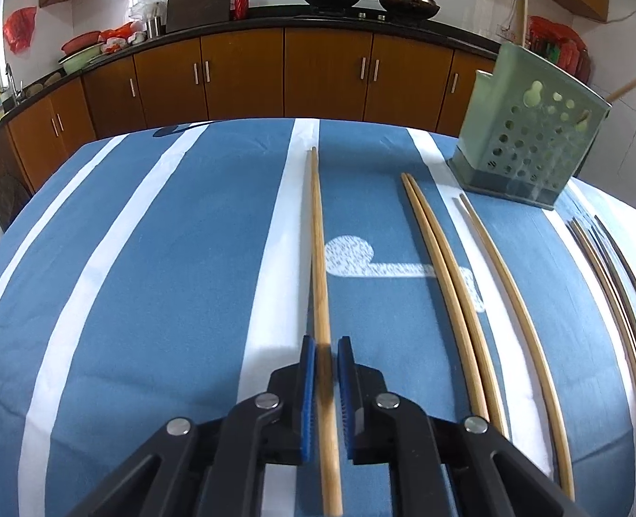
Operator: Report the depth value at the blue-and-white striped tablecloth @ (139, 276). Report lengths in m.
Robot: 0.153
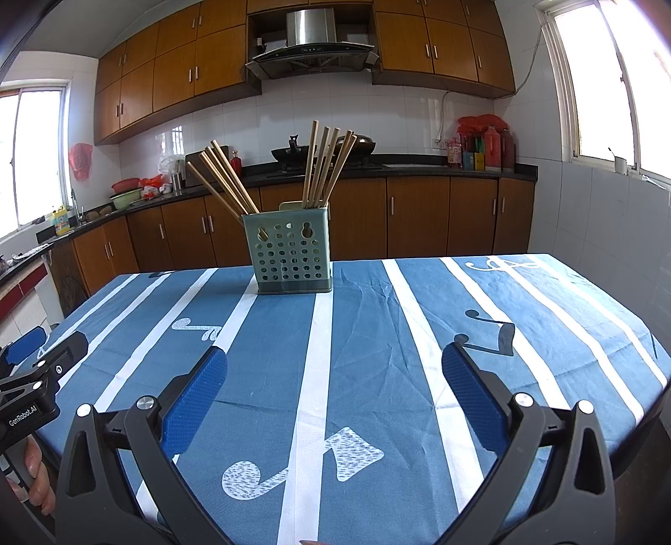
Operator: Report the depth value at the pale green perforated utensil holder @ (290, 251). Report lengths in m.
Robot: 0.406
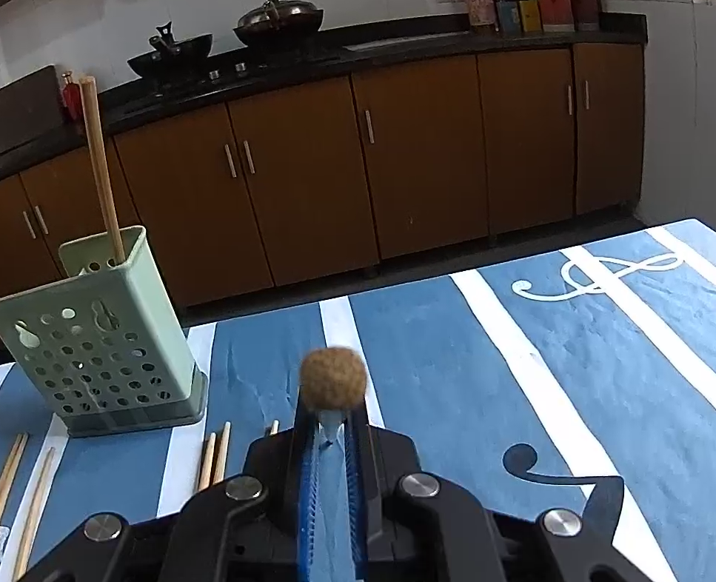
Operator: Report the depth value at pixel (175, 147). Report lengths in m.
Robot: 1.280
